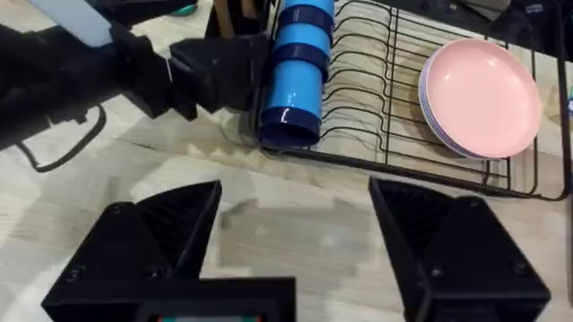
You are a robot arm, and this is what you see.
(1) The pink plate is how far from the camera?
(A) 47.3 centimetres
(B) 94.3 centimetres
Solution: (A)
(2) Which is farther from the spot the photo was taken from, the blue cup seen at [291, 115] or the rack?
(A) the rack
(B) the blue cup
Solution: (A)
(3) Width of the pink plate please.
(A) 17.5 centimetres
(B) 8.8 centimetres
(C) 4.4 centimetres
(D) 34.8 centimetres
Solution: (A)
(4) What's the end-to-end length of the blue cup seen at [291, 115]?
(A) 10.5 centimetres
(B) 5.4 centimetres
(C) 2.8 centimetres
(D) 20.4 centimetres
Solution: (A)
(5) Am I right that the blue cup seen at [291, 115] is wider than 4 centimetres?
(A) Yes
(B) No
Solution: (A)
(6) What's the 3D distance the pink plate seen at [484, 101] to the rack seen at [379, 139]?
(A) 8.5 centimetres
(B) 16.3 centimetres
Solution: (B)
